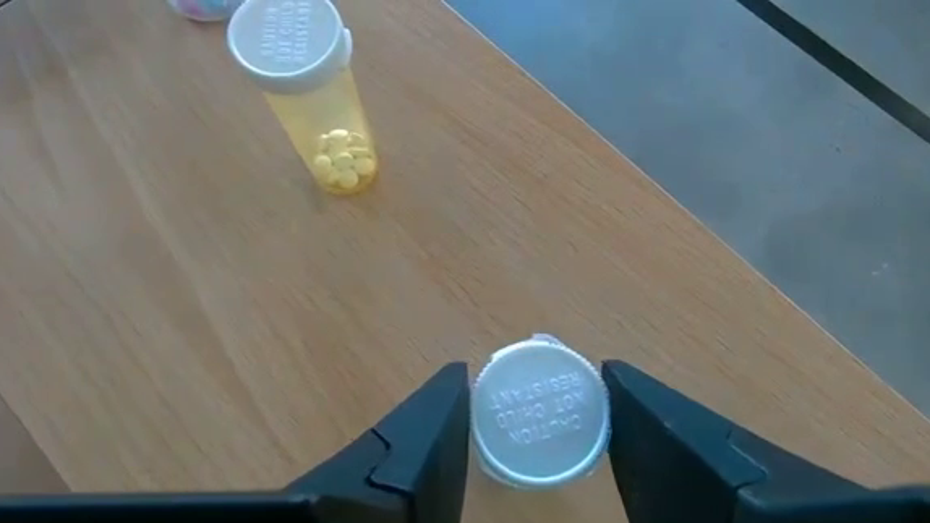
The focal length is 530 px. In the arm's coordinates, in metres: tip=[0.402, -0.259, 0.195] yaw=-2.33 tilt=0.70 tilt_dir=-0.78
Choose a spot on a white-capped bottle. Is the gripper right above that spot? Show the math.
White-capped bottle: pixel (540, 415)
Where the gripper would land: (543, 381)
Offset right in the picture ≈ -0.002 m
Offset up in the picture ≈ -0.008 m
Picture right, in the arm's axes = (cos(yaw), sin(yaw)) = (cos(-2.33), sin(-2.33)) = (-0.688, -0.725)
Picture up, in the arm's axes = (-sin(yaw), cos(yaw)) = (0.725, -0.688)
Move = offset right × picture right + offset up × picture up = -0.002 × (-0.688, -0.725) + (-0.008) × (0.725, -0.688) = (-0.004, 0.007) m
Target = tip + move = (0.402, -0.259) + (-0.004, 0.007) = (0.398, -0.252) m
Length of the move = √((-0.004)² + 0.007²) = 0.008 m
Lined up (within 0.02 m)? 0.008 < 0.02, so yes
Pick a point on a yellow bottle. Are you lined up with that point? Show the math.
Yellow bottle: pixel (324, 114)
Where the gripper would land: (543, 381)
Offset right in the picture ≈ -0.056 m
Offset up in the picture ≈ 0.075 m
Picture right, in the arm's axes = (cos(yaw), sin(yaw)) = (cos(-2.33), sin(-2.33)) = (-0.688, -0.725)
Picture up, in the arm's axes = (-sin(yaw), cos(yaw)) = (0.725, -0.688)
Move = offset right × picture right + offset up × picture up = -0.056 × (-0.688, -0.725) + 0.075 × (0.725, -0.688) = (0.093, -0.011) m
Target = tip + move = (0.402, -0.259) + (0.093, -0.011) = (0.495, -0.270) m
Length of the move = √(0.093² + (-0.011)²) = 0.094 m
Lined up (within 0.02 m)? 0.094 ≥ 0.02, so no
